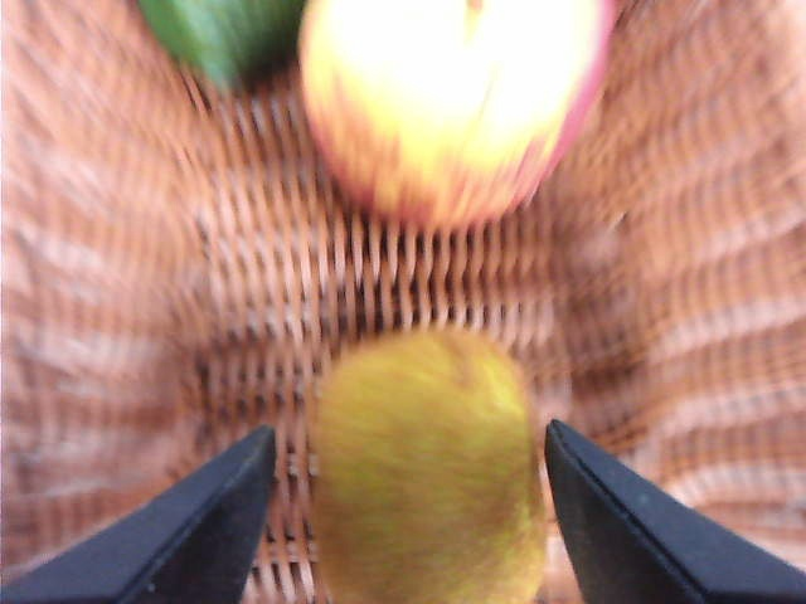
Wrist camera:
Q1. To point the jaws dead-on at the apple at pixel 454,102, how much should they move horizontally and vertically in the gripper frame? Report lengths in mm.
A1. right by 7mm, then up by 68mm

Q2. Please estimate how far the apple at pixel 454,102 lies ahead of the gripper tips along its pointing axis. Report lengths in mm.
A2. 19mm

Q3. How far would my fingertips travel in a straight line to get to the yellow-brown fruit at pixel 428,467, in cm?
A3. 0.8cm

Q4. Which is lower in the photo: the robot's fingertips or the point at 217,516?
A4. the point at 217,516

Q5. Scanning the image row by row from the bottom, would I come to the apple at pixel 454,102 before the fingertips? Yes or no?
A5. no

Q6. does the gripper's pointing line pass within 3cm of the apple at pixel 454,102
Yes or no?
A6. no

